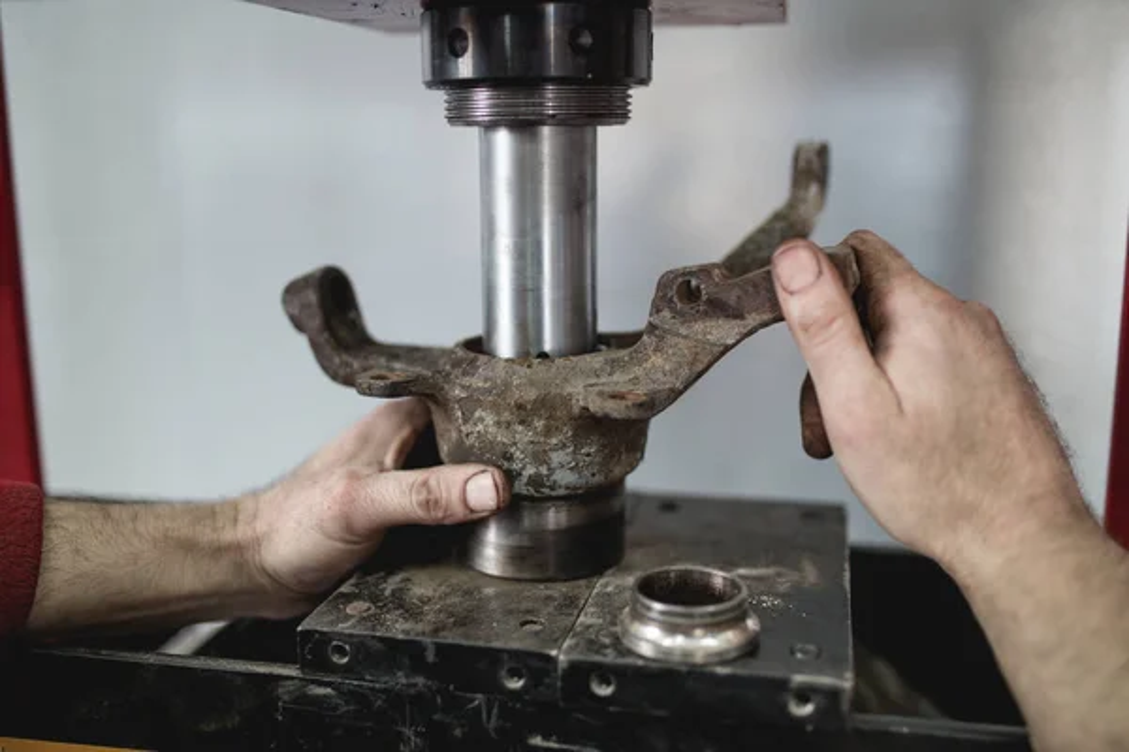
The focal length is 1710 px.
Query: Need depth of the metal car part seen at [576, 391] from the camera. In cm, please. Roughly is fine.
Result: Roughly 89 centimetres.
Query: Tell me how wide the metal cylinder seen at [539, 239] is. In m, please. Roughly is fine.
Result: The metal cylinder seen at [539, 239]: about 0.06 metres.
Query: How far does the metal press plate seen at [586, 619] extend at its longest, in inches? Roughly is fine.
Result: 11 inches end to end.
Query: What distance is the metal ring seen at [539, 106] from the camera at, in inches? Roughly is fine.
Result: I'd estimate 35 inches.
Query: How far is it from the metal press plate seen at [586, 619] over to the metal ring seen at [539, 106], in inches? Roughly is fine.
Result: That's roughly 11 inches.
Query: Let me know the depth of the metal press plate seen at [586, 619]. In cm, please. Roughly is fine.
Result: The metal press plate seen at [586, 619] sits about 87 centimetres away.
